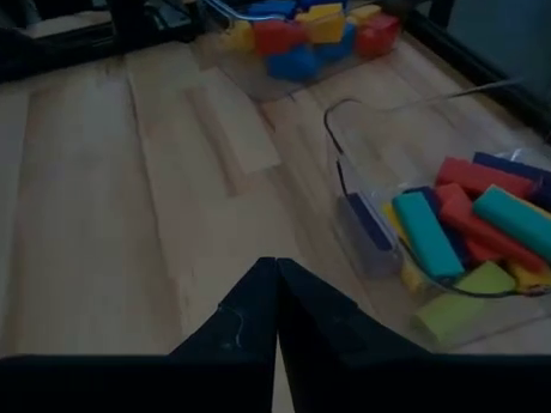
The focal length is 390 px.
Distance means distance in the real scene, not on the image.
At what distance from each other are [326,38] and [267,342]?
1.573 feet

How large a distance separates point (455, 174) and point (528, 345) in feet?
0.471

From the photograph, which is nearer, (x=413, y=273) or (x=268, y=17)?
(x=413, y=273)

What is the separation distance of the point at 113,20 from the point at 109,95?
4.96 inches

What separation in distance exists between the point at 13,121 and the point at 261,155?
32.9 cm

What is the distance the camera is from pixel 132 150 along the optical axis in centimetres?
42.3

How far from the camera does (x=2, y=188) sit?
1.287ft

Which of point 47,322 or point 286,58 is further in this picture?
point 286,58

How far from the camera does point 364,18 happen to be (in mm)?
511

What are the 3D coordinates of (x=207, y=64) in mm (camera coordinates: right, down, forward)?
(-95, -197, 533)

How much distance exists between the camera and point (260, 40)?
461 millimetres

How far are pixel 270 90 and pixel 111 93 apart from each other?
0.210m

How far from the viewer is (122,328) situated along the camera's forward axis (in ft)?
0.953

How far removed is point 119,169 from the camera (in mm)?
404

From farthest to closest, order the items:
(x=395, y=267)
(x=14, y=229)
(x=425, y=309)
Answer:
1. (x=14, y=229)
2. (x=395, y=267)
3. (x=425, y=309)

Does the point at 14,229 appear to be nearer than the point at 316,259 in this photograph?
No

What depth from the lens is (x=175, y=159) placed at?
0.410 m

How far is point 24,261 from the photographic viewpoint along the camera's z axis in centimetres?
33.1

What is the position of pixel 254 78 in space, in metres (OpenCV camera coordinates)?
(-0.028, -0.165, 0.502)

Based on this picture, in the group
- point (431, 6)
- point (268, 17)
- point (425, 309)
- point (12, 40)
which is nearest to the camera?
point (425, 309)

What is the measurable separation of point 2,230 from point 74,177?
8.6 cm

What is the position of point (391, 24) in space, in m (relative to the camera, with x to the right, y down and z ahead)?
(0.145, -0.232, 0.508)

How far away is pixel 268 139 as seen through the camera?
16.75 inches
